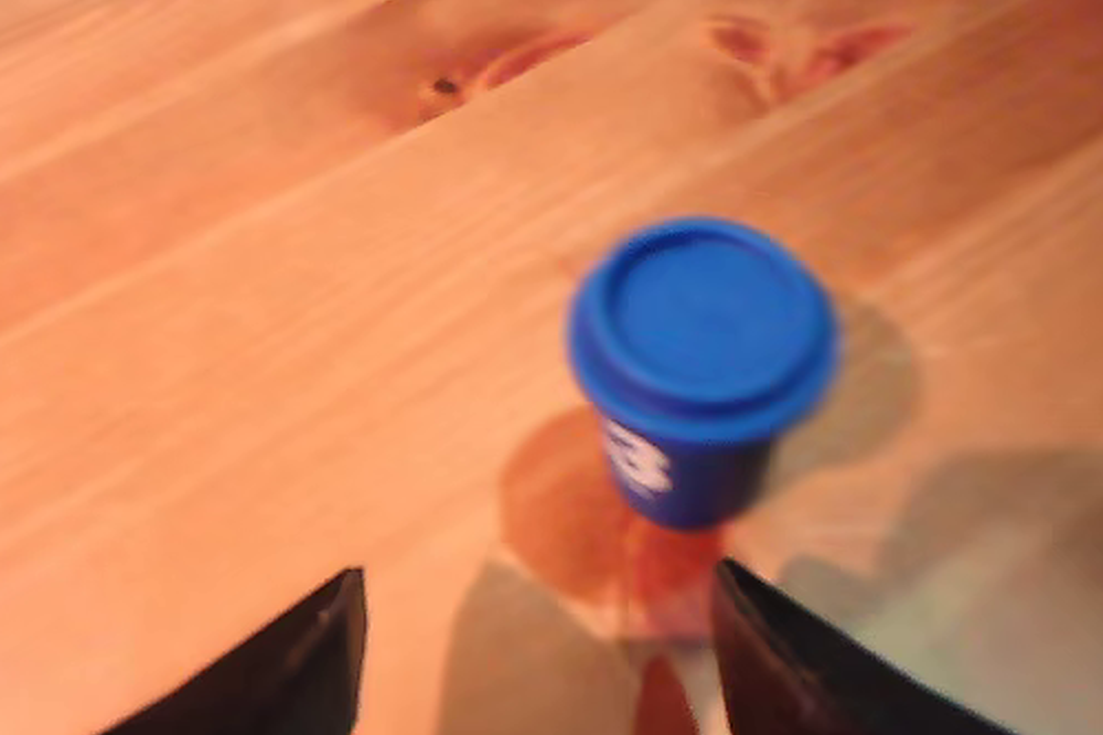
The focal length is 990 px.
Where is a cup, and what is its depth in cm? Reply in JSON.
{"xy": [700, 334], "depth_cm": 13.4}
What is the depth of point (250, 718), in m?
0.089
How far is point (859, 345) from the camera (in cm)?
18.0
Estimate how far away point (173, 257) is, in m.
0.209
